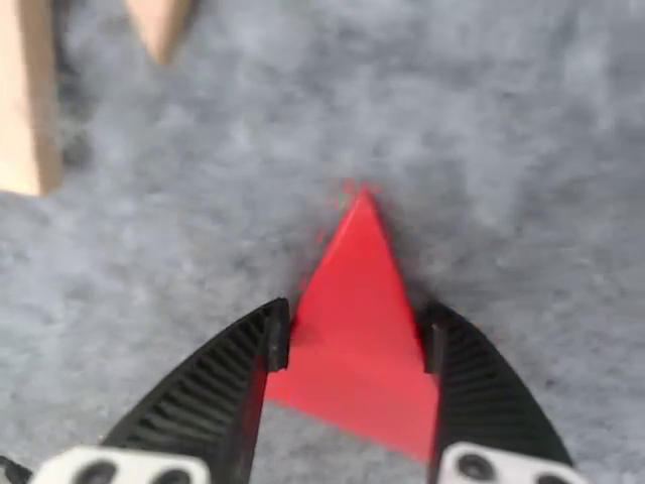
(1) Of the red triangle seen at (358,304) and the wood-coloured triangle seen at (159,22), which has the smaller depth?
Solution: The wood-coloured triangle.
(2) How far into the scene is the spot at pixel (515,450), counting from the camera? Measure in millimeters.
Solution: 78 millimeters.
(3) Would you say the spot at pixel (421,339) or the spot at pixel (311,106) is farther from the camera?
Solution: The spot at pixel (421,339).
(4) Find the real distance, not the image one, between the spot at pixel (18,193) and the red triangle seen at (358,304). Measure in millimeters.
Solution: 86 millimeters.
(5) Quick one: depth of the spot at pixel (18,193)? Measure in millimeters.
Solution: 109 millimeters.
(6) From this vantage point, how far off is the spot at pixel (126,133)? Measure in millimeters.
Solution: 99 millimeters.
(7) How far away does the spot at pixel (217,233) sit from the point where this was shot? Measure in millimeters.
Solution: 109 millimeters.
